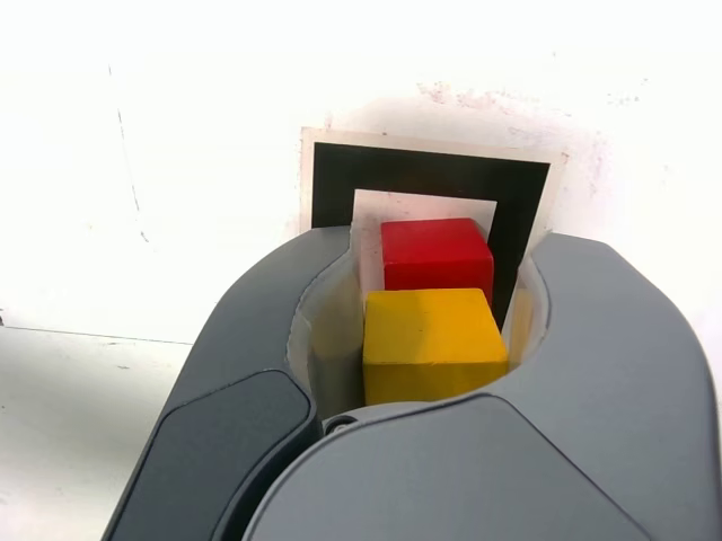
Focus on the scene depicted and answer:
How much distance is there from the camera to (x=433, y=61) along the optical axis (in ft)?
0.534

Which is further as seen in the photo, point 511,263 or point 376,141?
point 511,263

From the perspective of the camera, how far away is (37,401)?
0.827 feet

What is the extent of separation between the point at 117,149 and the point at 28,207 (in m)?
0.054

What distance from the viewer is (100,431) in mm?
263

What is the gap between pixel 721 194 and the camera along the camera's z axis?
0.183m

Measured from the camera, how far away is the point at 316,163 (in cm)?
18.2

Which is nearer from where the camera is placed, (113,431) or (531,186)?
(531,186)

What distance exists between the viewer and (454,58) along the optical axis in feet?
0.531

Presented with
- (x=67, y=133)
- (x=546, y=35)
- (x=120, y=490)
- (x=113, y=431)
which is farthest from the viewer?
(x=120, y=490)

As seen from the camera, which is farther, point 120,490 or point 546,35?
point 120,490

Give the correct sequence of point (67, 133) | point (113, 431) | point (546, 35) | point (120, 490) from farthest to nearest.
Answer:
point (120, 490) → point (113, 431) → point (67, 133) → point (546, 35)

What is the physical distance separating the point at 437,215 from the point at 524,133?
1.86 inches

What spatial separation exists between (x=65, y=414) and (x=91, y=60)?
0.201 meters

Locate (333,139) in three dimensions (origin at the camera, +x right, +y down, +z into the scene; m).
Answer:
(-0.010, -0.053, 0.177)

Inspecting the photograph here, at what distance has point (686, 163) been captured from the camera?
0.177 m

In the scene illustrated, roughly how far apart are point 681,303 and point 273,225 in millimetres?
196

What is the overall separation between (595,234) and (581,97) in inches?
2.37

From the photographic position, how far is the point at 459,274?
161 mm

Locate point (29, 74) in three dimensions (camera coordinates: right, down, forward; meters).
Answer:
(-0.126, -0.076, 0.168)

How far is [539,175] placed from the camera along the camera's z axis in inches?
7.16

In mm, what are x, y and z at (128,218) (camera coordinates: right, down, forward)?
(-103, -24, 196)

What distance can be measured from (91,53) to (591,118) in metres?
0.193
